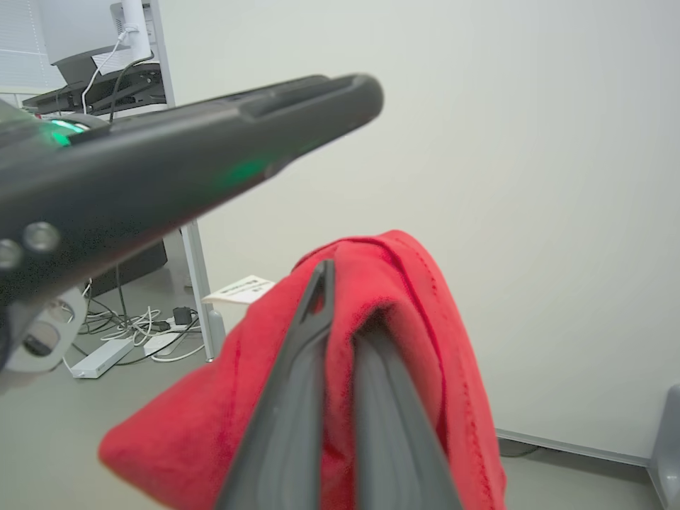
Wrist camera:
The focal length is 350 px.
| est. distance pixel (127, 374) to pixel (42, 455) (m) | 0.309 |
| depth at pixel (69, 370) (m) | 1.135 |
| pixel (69, 370) to pixel (353, 66) dist (m) | 1.289 |
